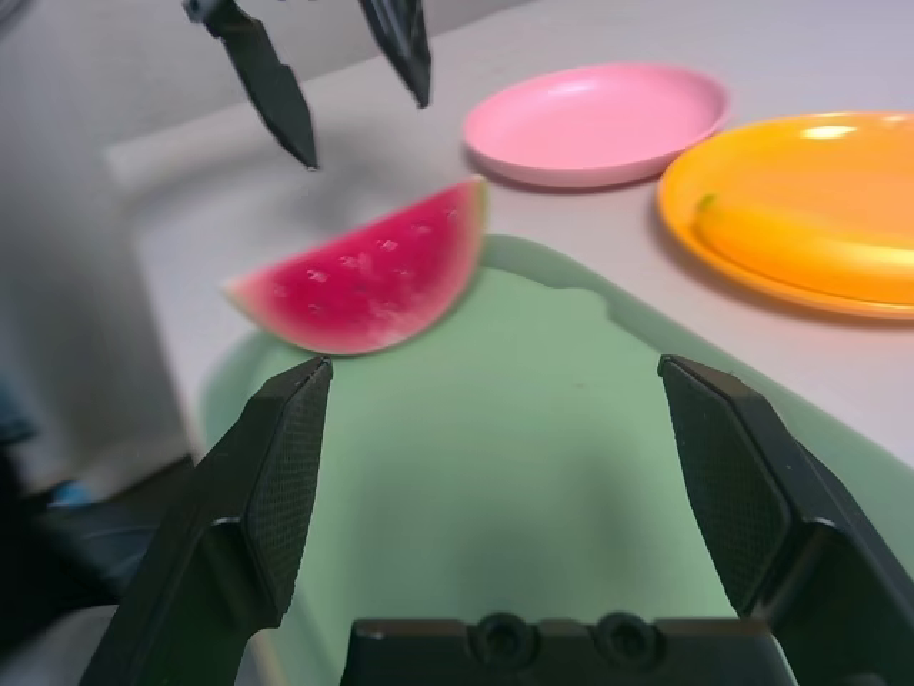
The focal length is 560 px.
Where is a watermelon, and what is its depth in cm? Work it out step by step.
Position in the image: (366, 292)
Endpoints: (271, 331), (481, 240)
Apparent span = √((481 − 271)² + (331 − 240)²) = 229 px
Physical span ≈ 11.7 cm
Distance = focal length × physical span ÷ apparent span = 560 × 11.7 ÷ 229 = 28.6 cm
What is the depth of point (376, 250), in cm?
28.5
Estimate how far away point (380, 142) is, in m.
0.517
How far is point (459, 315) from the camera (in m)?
0.307
